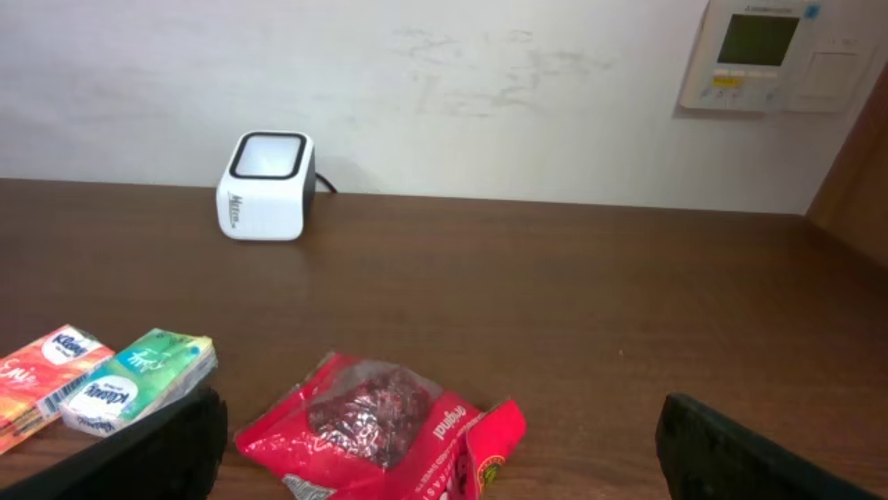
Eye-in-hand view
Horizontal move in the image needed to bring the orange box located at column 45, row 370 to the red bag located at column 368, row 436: right.
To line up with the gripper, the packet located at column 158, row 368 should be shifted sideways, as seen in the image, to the right.
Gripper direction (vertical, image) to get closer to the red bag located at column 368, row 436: down.
